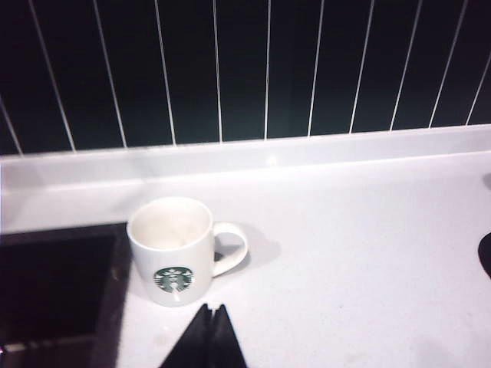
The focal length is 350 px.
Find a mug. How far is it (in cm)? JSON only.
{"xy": [175, 250], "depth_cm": 33.1}
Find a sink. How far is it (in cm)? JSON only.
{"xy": [54, 284], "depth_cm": 43.4}
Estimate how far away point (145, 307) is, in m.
0.382
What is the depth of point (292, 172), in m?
0.622
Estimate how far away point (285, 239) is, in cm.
47.5
